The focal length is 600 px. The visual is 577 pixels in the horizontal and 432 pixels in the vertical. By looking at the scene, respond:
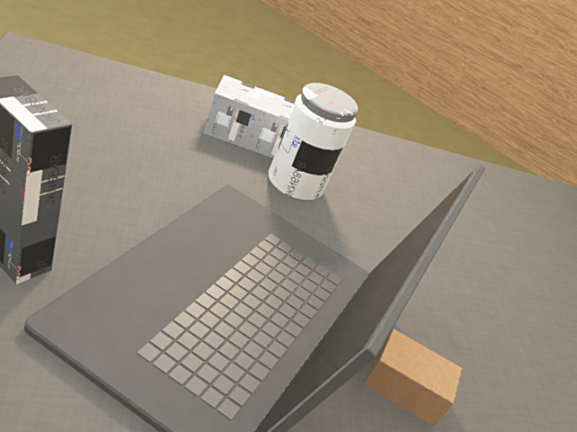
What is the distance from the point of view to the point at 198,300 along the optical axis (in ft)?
2.16

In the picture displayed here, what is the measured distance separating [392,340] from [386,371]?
0.04 meters

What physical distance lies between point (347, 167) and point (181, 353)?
20.17 inches

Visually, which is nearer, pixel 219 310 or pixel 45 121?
pixel 45 121

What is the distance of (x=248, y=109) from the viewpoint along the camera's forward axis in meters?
0.91

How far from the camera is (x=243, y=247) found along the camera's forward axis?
0.75 meters

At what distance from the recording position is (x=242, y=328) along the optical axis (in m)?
0.65

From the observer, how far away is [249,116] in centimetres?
92.0

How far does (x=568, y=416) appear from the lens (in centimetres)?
72.5

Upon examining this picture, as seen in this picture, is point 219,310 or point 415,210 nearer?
point 219,310

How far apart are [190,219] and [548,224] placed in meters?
0.70

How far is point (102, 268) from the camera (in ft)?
2.13

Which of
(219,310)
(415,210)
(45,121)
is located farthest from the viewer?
(415,210)

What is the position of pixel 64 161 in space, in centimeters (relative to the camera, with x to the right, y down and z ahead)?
(-20.3, -5.0, 55.6)

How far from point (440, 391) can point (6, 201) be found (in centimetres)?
46.8

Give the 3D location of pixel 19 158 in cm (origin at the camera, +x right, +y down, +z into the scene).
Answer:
(-23.3, -5.0, 53.2)

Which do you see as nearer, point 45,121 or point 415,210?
point 45,121

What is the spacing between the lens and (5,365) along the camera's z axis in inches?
21.40

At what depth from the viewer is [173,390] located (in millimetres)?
564

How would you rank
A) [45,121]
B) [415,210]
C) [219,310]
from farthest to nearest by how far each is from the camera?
[415,210] > [219,310] > [45,121]

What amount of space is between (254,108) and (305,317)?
362 mm

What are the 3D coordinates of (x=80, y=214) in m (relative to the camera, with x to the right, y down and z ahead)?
(-0.244, -0.002, 0.720)

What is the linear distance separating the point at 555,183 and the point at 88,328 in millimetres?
1033
